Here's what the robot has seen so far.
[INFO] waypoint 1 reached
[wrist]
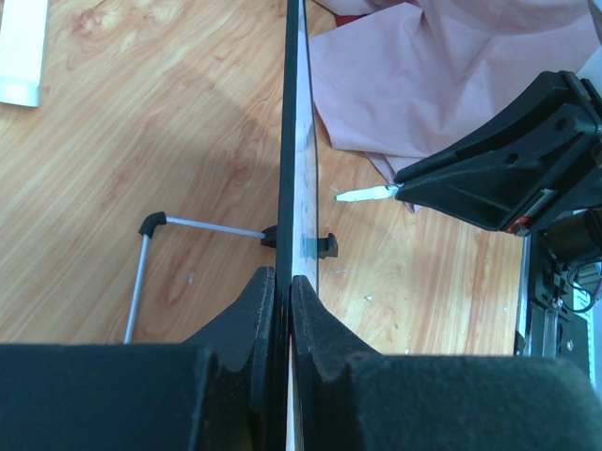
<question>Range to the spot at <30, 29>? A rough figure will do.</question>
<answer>31 cm.</answer>
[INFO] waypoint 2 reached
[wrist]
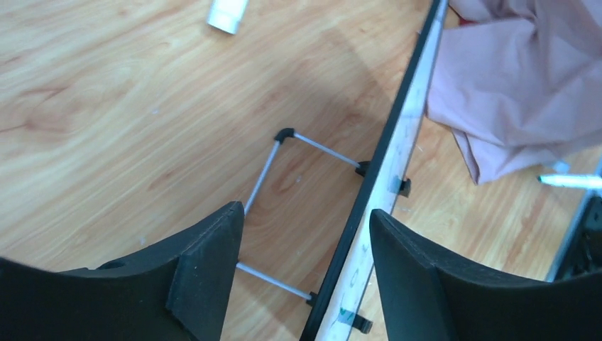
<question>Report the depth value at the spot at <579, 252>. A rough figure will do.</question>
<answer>46 cm.</answer>
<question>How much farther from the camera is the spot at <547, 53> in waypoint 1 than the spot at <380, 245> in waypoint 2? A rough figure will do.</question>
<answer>26 cm.</answer>
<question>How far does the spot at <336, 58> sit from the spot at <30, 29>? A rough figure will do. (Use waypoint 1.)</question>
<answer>31 cm.</answer>
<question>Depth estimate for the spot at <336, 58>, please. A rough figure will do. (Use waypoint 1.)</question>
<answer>48 cm.</answer>
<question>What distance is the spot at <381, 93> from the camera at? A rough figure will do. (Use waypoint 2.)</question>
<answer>41 cm.</answer>
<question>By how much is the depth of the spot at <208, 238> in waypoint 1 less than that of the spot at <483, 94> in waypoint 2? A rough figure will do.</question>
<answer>9 cm.</answer>
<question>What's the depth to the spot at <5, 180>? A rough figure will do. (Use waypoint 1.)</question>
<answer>28 cm.</answer>
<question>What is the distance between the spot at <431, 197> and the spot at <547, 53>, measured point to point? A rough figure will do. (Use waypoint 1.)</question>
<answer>20 cm.</answer>
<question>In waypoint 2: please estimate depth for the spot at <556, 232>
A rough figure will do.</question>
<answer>47 cm.</answer>
